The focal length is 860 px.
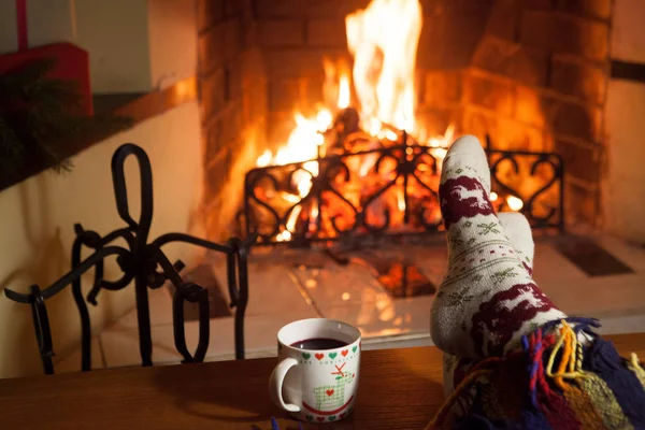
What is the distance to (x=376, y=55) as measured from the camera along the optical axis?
1.94m

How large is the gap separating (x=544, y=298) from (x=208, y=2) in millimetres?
1216

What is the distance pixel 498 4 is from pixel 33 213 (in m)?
1.22

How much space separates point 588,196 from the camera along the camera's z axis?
1.92 metres

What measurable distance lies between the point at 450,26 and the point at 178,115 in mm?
720

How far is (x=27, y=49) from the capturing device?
138 cm

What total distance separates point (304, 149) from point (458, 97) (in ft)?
1.34

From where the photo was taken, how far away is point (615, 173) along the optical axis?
6.08 ft

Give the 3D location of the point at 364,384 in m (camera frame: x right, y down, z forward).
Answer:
(0.04, 0.15, 0.77)

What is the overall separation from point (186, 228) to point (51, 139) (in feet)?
1.73

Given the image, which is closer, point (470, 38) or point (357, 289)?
point (357, 289)

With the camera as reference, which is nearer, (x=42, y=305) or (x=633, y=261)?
(x=42, y=305)

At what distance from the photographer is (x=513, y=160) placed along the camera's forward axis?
1.82m

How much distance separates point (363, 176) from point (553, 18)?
55cm

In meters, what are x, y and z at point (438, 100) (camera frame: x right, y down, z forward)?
(0.28, -0.27, 2.05)

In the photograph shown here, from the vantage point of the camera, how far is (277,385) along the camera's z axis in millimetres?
682

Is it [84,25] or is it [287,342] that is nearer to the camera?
[287,342]

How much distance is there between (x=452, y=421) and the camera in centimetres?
68

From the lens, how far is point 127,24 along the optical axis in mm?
1544

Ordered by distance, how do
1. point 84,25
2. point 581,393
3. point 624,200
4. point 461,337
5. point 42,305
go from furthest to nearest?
point 624,200, point 84,25, point 42,305, point 461,337, point 581,393

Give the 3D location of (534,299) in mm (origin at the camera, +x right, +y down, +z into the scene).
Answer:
(164, 65, 663)

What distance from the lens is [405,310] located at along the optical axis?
153cm

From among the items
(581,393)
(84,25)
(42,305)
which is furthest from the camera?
(84,25)
